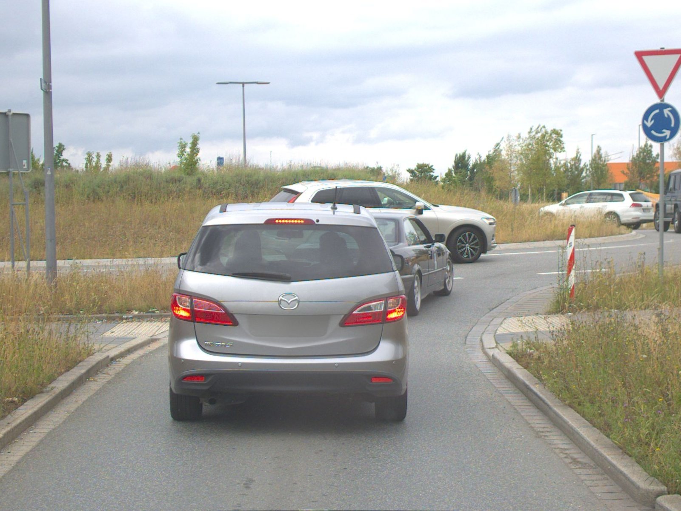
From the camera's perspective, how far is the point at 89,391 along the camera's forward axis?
40.7 ft

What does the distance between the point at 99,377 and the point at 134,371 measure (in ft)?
3.21

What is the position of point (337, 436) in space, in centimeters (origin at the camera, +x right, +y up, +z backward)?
(-2, -125, -1015)

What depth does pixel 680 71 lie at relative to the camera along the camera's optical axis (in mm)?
21202

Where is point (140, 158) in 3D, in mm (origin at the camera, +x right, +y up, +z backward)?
(-6136, 2970, -44711)

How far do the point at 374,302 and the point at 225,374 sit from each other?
1.12 metres

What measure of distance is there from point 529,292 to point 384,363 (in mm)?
12858

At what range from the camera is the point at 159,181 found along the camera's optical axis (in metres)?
38.1

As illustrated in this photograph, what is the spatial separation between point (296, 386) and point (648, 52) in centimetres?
1329

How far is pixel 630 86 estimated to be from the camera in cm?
2149

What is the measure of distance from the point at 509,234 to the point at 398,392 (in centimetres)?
2501

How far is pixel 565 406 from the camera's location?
1103 cm

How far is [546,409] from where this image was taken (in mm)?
11464

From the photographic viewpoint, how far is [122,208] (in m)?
36.0

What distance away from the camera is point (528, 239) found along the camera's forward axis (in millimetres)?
34331

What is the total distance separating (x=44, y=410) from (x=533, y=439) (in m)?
3.61

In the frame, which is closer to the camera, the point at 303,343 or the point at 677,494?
the point at 677,494

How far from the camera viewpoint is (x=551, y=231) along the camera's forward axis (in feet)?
118

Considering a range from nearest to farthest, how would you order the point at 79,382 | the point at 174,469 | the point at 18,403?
the point at 174,469
the point at 18,403
the point at 79,382

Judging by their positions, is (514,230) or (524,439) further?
(514,230)

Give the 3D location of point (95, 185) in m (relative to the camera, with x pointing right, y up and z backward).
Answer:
(-6.59, 1.87, -39.07)

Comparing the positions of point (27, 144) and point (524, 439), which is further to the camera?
point (27, 144)

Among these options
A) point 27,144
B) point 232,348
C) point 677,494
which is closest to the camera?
point 677,494
